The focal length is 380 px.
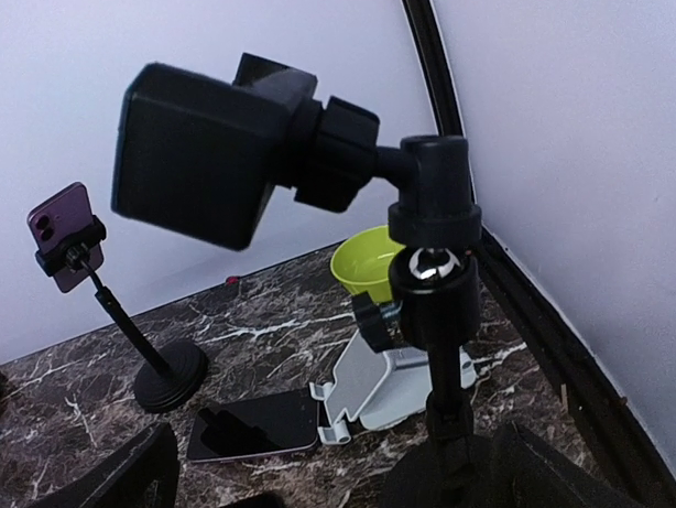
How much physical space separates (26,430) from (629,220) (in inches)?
32.37

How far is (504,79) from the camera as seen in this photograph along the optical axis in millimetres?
343

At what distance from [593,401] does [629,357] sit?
0.167 ft

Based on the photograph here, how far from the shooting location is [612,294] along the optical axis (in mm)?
271

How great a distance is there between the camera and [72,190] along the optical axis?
0.300 meters

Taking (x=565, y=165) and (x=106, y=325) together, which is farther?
(x=106, y=325)

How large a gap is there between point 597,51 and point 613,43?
2.0 cm

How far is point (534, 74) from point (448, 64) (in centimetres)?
21.1

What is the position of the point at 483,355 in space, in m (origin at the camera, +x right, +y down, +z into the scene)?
(0.138, 0.095, 0.330)

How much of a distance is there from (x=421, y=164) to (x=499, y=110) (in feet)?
1.200

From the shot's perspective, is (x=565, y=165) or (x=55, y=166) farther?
(x=55, y=166)

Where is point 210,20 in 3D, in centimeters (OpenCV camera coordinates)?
(-17.2, -31.9, 42.8)

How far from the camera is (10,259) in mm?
552

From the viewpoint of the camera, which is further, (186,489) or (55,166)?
(55,166)

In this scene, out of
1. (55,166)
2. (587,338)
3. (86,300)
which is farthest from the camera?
(86,300)

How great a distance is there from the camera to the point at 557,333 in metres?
0.355

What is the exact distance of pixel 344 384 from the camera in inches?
12.38

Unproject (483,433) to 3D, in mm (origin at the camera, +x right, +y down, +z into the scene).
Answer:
(118, 144, 265)

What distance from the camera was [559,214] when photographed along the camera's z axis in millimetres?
333

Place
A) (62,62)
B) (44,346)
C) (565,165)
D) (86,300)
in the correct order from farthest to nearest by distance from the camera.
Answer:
(44,346) → (86,300) → (62,62) → (565,165)

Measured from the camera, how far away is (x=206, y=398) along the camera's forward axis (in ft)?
1.298

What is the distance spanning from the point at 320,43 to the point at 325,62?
2.8 cm

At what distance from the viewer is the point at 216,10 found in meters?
0.421
